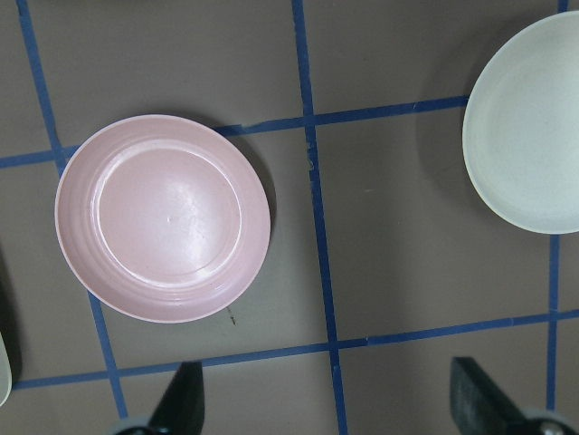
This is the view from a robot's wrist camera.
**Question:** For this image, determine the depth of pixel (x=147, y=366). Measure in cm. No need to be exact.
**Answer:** Roughly 46 cm.

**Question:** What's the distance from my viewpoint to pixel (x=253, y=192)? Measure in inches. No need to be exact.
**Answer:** Maybe 16 in.

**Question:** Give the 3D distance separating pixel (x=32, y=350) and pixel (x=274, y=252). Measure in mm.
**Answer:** Estimated: 287 mm.

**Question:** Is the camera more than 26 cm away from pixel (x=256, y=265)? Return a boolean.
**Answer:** true

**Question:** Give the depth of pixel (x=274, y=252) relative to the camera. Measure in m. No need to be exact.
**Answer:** Around 0.43 m.

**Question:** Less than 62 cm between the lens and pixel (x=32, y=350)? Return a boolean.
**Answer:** true

